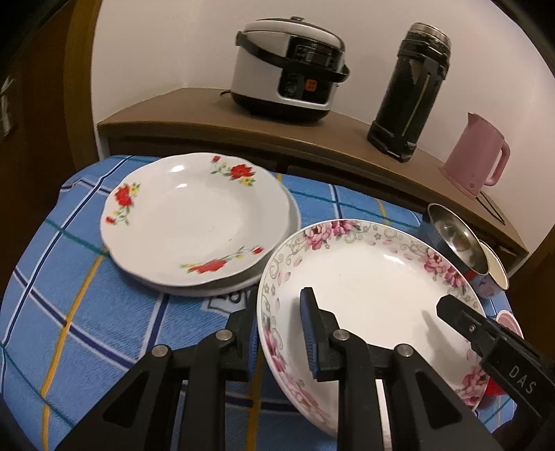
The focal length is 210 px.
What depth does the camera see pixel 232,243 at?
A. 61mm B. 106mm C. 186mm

C.

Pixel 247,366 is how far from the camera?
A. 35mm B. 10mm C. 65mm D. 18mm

C.

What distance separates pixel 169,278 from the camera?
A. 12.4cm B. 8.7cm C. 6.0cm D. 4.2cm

A.

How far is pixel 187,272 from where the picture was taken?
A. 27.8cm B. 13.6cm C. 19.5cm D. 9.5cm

B.

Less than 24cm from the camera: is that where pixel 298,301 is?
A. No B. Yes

B.

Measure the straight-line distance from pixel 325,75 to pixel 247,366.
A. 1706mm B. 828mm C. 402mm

C.

